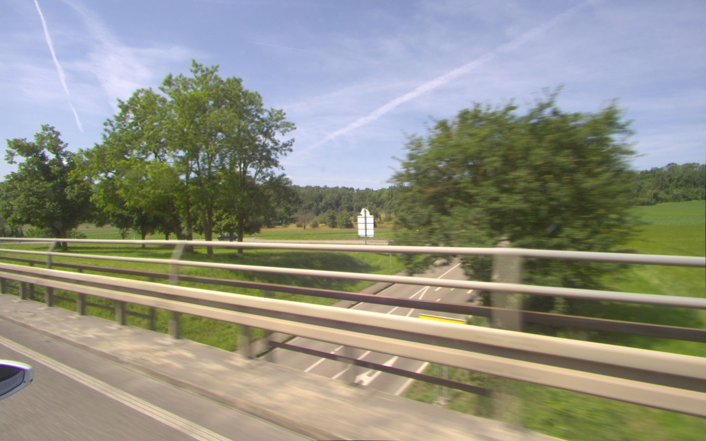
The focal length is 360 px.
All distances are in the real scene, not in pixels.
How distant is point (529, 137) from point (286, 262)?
26.8 m

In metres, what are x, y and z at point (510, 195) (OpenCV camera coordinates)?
(4.36, -0.86, 10.02)

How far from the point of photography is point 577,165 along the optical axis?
10.8m

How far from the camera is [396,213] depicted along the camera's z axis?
534 inches

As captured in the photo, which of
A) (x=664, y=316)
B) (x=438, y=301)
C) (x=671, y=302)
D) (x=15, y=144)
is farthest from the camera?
(x=15, y=144)

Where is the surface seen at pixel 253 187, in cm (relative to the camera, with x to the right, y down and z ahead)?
(-1026, -392, 3719)

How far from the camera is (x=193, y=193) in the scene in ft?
87.7

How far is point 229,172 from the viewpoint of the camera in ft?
104

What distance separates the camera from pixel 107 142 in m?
29.8

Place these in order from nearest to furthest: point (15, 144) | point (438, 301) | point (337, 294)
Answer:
point (438, 301) → point (337, 294) → point (15, 144)

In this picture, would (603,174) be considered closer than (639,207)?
Yes

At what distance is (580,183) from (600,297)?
909 cm

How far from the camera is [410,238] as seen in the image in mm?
13536

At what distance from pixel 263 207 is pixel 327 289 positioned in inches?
388

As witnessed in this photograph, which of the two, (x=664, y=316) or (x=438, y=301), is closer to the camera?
(x=664, y=316)

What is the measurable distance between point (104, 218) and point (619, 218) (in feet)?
158

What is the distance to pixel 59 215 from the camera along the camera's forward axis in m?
36.7

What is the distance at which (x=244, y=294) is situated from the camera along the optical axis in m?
25.3

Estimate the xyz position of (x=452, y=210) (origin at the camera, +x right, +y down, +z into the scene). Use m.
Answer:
(3.60, -0.58, 13.15)

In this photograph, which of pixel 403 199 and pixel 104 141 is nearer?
pixel 403 199

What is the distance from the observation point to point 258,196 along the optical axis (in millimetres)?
35798

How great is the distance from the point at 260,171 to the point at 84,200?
20098mm

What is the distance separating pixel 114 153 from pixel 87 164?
4646 millimetres
